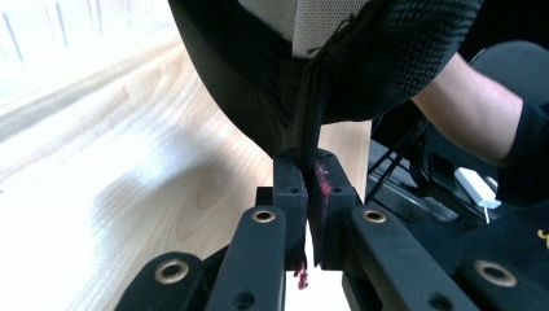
Find the bag. Give the pixel, then the depth in metres. -> (389, 58), 0.075m
please estimate depth for the spot at (325, 196)
Reply in plain English. -> Close to 0.080m.
How much is the distance from the spot at (104, 211) to the spot at (127, 264)? Reply in plain English. -> Best guess: 0.041m.
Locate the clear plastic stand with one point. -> There isn't a clear plastic stand in this view.
